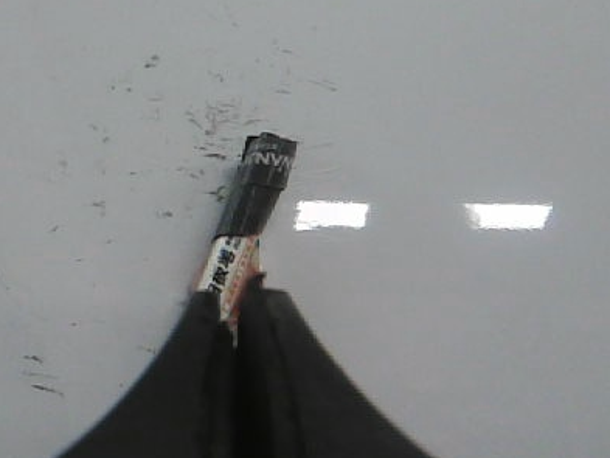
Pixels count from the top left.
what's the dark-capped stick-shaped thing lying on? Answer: It's lying on a glossy pale surface with dark scuff marks.
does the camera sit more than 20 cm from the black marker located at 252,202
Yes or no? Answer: yes
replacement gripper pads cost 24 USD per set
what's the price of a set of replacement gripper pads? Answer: A set of replacement gripper pads costs 24 USD.
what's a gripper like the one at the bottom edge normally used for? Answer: grasping and holding objects
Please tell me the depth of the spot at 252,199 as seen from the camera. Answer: 28.6 cm
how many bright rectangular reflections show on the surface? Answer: two
